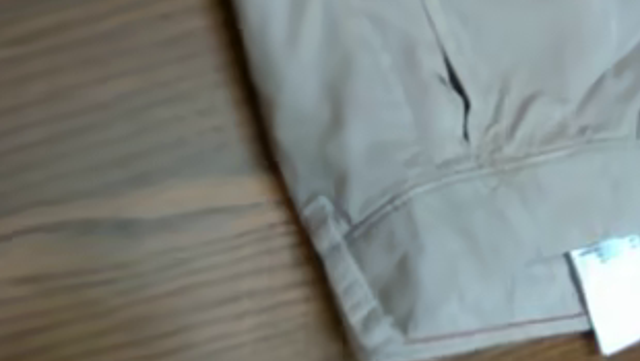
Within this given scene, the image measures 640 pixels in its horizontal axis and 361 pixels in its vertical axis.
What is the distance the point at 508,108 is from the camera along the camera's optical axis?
24.9 centimetres

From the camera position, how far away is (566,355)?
25.4 cm

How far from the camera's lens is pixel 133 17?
23.7 cm

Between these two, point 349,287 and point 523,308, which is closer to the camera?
point 349,287

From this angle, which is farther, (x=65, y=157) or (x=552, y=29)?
(x=552, y=29)

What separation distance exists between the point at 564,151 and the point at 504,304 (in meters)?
0.064

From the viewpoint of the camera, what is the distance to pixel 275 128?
0.222 meters

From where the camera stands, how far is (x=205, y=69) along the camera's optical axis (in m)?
0.239

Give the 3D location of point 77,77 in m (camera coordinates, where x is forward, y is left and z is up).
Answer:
(0.228, 0.079, 0.034)

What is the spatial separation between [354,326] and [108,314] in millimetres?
77

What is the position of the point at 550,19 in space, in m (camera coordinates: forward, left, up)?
(0.263, -0.092, 0.064)

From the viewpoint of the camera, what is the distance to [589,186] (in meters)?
0.255

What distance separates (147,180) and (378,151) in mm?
77

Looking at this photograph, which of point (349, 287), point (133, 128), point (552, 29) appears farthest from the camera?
point (552, 29)

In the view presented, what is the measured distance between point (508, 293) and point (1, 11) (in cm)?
19.6

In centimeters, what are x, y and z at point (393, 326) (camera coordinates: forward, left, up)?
(20.4, -2.3, -4.5)

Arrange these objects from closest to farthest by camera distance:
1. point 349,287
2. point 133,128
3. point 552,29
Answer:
1. point 349,287
2. point 133,128
3. point 552,29

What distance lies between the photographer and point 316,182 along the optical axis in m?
0.218

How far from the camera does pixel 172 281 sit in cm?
22.2

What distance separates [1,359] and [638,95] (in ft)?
0.826

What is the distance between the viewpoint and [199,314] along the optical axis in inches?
8.75

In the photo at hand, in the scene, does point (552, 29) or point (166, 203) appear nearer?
point (166, 203)

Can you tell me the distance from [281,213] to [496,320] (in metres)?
0.087
